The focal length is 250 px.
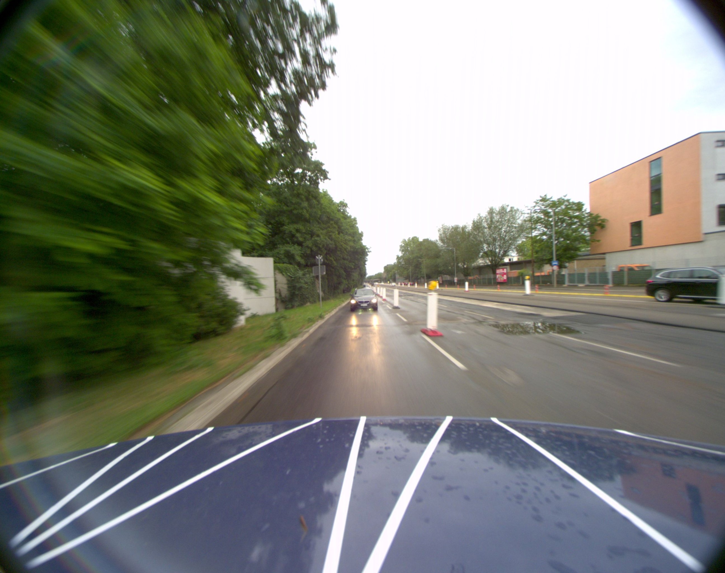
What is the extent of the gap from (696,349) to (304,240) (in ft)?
77.7

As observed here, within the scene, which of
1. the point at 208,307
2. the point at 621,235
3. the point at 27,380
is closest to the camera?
the point at 27,380

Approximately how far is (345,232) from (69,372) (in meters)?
30.7

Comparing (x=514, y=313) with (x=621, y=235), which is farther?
(x=621, y=235)

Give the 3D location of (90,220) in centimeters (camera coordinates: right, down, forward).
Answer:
(-359, -91, 335)

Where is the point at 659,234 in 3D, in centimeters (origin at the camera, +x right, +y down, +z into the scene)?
(3195, -590, 2752)

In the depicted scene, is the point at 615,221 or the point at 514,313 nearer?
the point at 514,313

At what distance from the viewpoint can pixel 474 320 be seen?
10.8m

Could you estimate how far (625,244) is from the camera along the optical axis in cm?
3132

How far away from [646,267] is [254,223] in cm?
3475

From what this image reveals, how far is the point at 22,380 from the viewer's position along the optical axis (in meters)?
3.76

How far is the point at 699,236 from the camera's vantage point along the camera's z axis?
951 inches

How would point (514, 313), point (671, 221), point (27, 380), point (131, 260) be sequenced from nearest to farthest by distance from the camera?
1. point (131, 260)
2. point (27, 380)
3. point (514, 313)
4. point (671, 221)

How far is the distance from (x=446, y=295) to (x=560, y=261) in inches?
717

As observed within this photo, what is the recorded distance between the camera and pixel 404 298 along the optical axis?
97.7 ft

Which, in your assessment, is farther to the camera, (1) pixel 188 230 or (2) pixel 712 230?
(2) pixel 712 230

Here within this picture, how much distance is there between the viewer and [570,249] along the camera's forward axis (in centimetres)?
3475

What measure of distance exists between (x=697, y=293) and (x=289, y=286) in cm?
2181

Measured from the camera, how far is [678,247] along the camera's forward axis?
1023 inches

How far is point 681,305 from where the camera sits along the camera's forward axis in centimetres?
1186

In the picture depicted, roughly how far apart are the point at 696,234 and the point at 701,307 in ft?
74.8

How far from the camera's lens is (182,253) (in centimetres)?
512

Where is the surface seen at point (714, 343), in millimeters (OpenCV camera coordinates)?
(8477, 1303, 6161)
